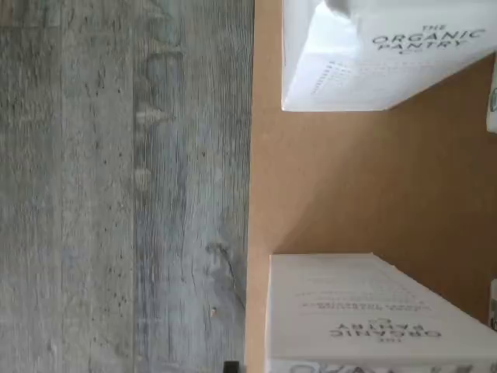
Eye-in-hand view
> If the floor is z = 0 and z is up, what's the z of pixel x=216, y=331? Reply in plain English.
It's 0.0 centimetres up.
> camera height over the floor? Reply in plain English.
It's 36.7 centimetres up.
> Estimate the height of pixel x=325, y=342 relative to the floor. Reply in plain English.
Its height is 24.0 centimetres.
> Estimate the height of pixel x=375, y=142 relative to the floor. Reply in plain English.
Its height is 7.3 centimetres.
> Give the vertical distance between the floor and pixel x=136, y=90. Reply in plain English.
It's 0.0 centimetres up.
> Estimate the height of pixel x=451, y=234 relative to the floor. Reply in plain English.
It's 7.5 centimetres up.
